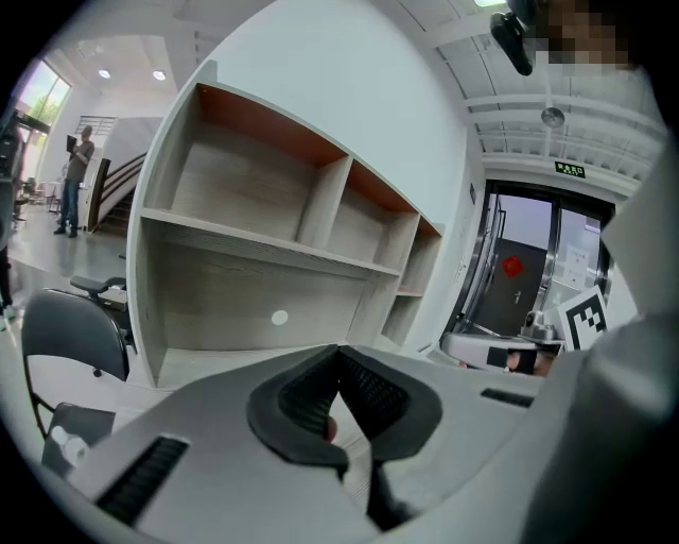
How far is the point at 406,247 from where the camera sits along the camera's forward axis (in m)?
0.49

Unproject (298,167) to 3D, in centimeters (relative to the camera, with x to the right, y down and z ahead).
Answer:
(-10.2, -26.0, 35.6)

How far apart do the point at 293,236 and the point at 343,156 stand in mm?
225

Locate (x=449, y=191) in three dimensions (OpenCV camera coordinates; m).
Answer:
(0.685, -0.489, 0.819)

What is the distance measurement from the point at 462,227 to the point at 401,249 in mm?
1085

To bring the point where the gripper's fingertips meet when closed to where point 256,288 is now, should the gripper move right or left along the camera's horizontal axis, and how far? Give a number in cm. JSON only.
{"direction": "left", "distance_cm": 21.9}

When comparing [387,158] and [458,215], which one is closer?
[387,158]

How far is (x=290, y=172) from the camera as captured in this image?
350 mm

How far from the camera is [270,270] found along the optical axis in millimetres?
388

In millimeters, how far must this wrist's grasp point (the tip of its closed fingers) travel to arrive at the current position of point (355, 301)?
506

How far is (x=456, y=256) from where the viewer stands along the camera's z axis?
1.22 m

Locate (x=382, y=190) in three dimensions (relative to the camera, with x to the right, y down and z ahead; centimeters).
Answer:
(12.3, -22.7, 41.8)

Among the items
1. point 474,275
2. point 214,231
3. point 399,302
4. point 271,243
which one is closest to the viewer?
point 214,231

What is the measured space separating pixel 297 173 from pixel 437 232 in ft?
1.88

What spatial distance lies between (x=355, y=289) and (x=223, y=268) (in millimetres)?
431

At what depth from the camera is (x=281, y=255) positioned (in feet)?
1.26

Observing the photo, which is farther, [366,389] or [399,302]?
[399,302]

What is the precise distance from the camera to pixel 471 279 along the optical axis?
1.78 m

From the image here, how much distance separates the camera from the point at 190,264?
27.3 cm

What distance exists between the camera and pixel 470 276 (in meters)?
1.78

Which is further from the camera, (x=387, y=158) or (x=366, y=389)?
(x=387, y=158)

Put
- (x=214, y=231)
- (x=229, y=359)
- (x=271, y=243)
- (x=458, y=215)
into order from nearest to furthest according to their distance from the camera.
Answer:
1. (x=214, y=231)
2. (x=271, y=243)
3. (x=229, y=359)
4. (x=458, y=215)

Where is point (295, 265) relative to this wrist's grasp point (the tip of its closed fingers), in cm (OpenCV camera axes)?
(-12.3, -6.8, 30.5)

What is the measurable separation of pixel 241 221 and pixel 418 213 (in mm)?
513

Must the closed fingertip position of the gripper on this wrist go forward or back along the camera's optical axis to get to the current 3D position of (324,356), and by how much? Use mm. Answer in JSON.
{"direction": "back", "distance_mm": 21}

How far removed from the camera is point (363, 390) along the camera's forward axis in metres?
0.08

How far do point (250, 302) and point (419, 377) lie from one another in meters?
0.42
